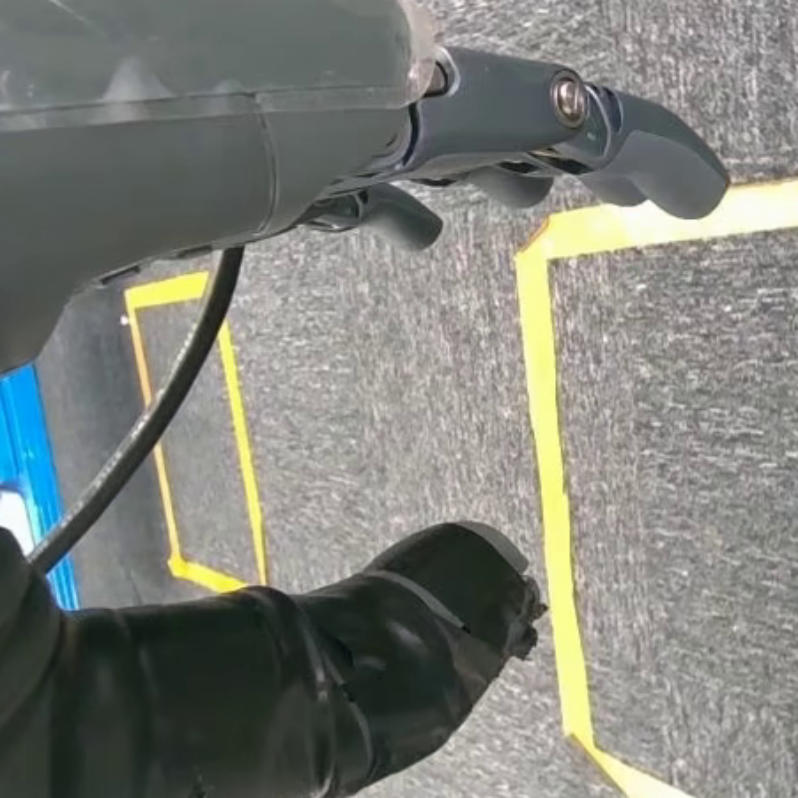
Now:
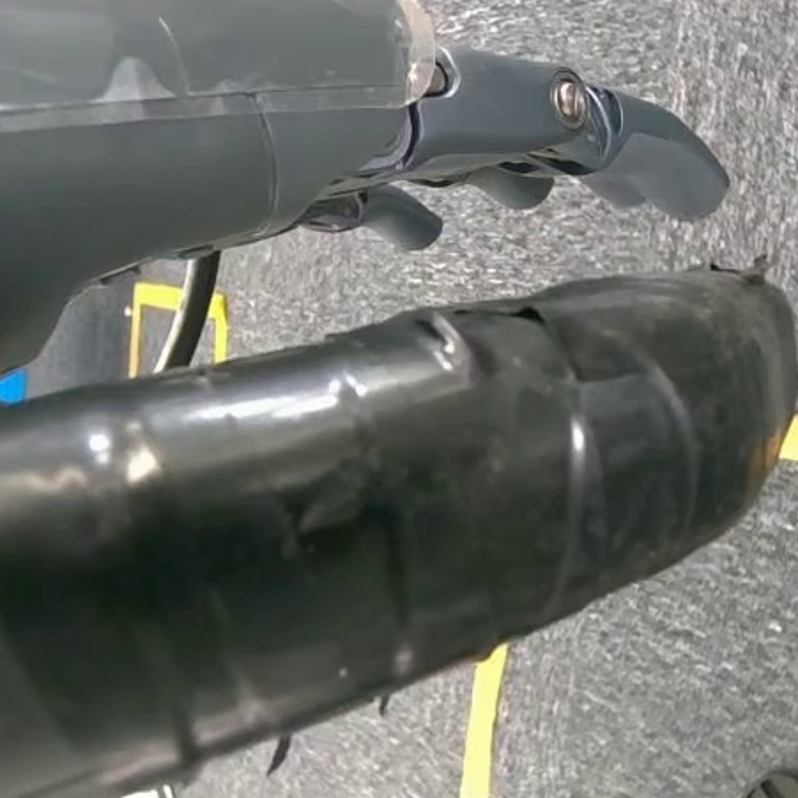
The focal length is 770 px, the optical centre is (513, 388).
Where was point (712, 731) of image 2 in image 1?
[790, 524]
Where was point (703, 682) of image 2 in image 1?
[771, 478]
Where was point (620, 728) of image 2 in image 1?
[699, 553]
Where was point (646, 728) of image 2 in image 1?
[725, 543]
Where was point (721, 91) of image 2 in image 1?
out of view
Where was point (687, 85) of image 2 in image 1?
out of view
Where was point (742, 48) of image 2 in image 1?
out of view
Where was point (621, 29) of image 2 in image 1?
out of view
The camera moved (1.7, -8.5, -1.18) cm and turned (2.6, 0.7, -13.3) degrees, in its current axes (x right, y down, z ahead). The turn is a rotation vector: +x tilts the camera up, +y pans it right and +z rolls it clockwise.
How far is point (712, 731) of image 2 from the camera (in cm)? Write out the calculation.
Same point in image 1: (790, 524)
Lens distortion: small
Corrected for the turn = (790, 524) rotated by (-2.6, -0.7, 13.3) degrees = (740, 619)
Parallax in y = 619 - 731 = -112 px
Pixels from centre = 619 - 388 = 231 px
Depth = (focal length * move down - pixels from centre * move ahead) / parallax = (770 * (-8.5) - 231 * (-1.18)) / (-112) = (-6545 - (-272.58)) / (-112) = -6272.42 / (-112) = 56.0 cm
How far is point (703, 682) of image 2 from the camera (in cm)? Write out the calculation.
Same point in image 1: (771, 478)
Lens distortion: small
Corrected for the turn = (771, 478) rotated by (-2.6, -0.7, 13.3) degrees = (731, 569)
Parallax in y = 569 - 682 = -113 px
Pixels from centre = 569 - 388 = 181 px
Depth = (focal length * move down - pixels from centre * move ahead) / parallax = (770 * (-8.5) - 181 * (-1.18)) / (-113) = (-6545 - (-213.58)) / (-113) = -6331.42 / (-113) = 56.0 cm
